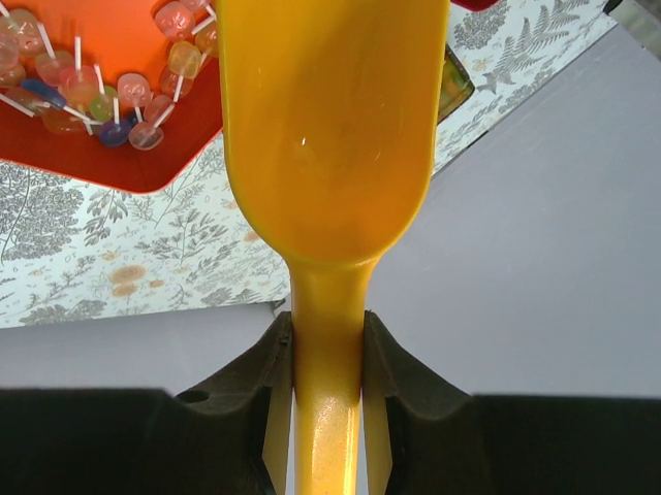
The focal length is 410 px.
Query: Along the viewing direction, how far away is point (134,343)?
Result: roughly 0.604 meters
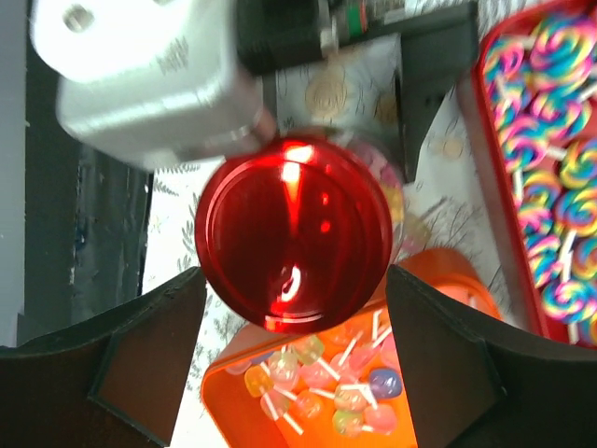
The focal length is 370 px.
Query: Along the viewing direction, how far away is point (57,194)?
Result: roughly 0.303 meters
